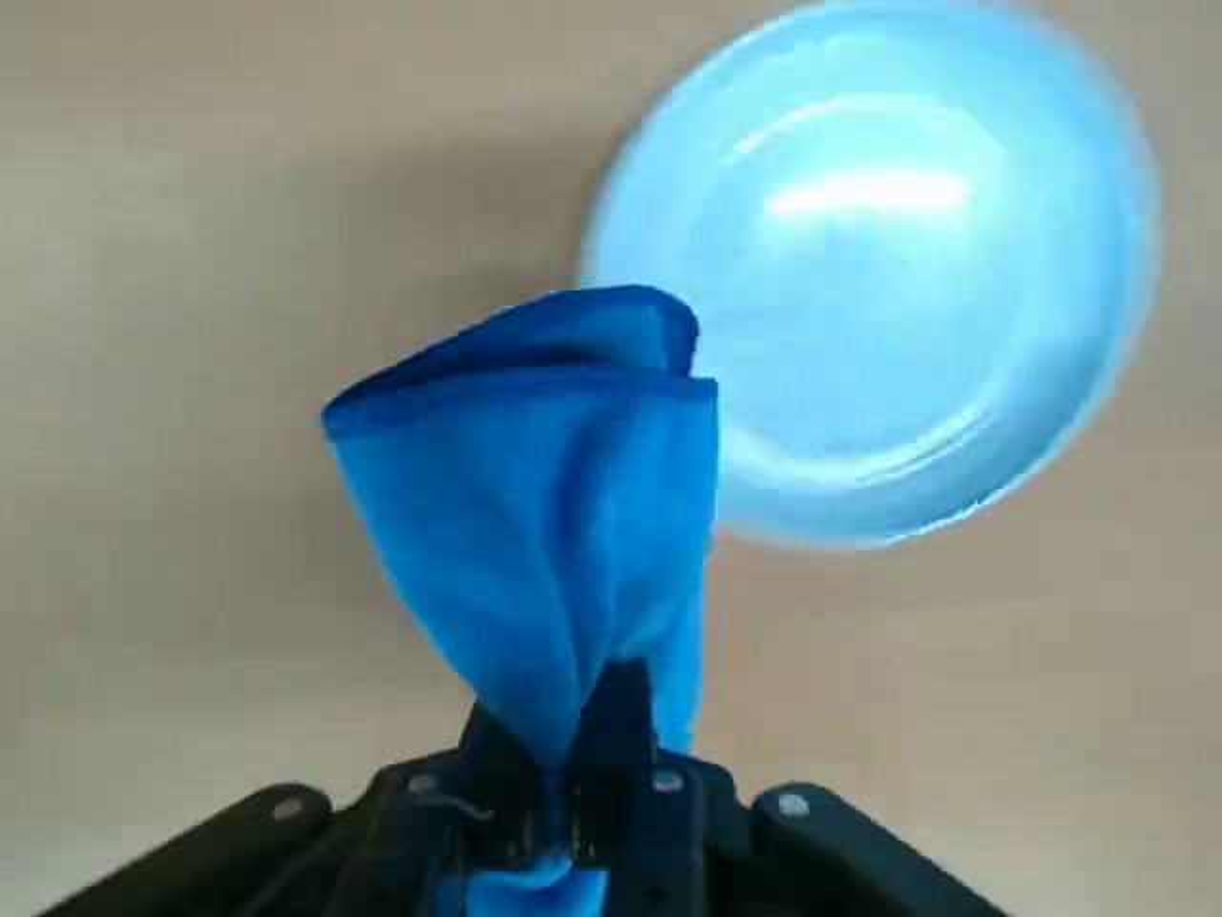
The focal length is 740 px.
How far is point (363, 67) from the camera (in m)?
0.266
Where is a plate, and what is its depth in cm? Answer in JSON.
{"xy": [892, 199], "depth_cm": 26.7}
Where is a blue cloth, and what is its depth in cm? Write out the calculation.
Position in the image: (527, 463)
Edge pixels: (412, 608), (715, 478)
Apparent size = √((715 − 412)² + (608 − 478)²) = 330 px
True size ≈ 6.3 cm
Distance = focal length × true size / apparent size = 740 × 6.3 / 330 = 14.1 cm
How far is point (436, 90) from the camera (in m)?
0.268
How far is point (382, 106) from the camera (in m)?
0.271
